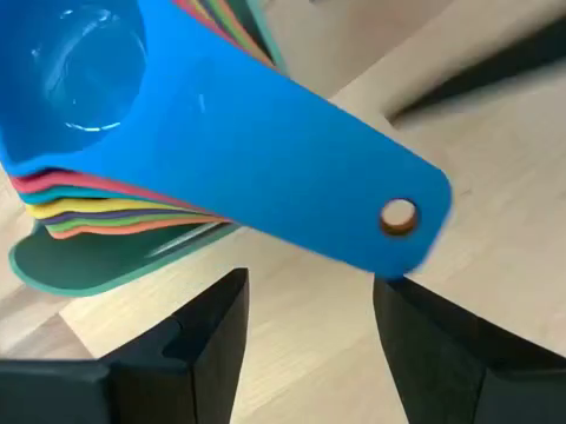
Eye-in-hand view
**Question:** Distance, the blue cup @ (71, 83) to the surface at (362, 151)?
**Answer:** Approximately 8.4 cm.

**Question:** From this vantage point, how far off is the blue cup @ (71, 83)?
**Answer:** Approximately 10.7 cm.

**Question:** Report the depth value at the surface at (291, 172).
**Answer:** Approximately 9.1 cm.

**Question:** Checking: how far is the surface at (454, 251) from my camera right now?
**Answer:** Approximately 17.0 cm.

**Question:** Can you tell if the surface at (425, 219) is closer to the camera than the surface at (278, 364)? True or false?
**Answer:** True.

